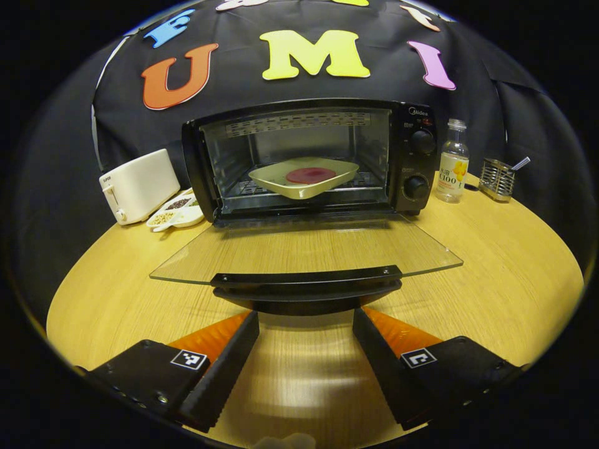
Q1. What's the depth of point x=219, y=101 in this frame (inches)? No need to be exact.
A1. 17

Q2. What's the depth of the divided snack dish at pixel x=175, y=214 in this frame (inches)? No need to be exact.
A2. 13

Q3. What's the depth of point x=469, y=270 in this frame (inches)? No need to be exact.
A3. 6

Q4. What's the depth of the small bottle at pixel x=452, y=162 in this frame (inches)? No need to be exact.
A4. 10

